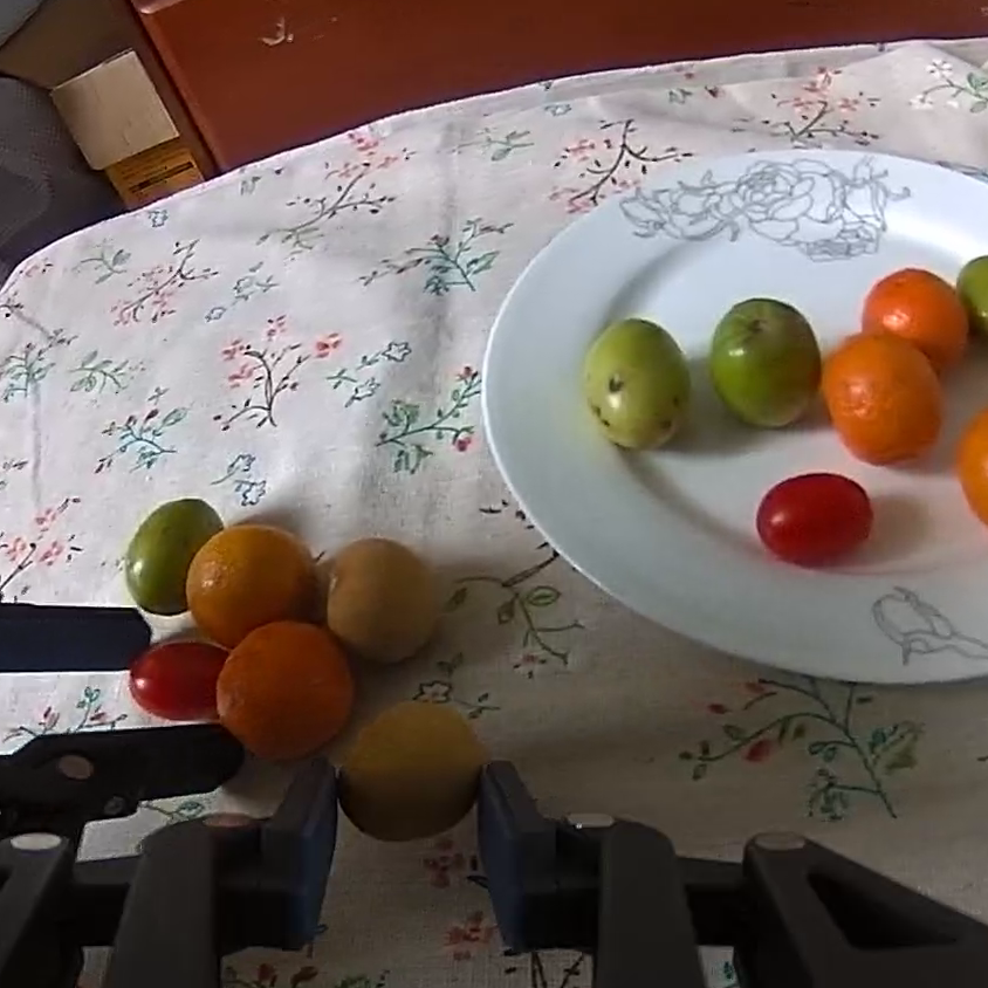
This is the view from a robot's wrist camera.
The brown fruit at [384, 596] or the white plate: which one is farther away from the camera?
the brown fruit
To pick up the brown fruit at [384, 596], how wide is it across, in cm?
2.6 centimeters
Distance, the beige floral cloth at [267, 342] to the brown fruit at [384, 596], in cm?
15.2 centimeters
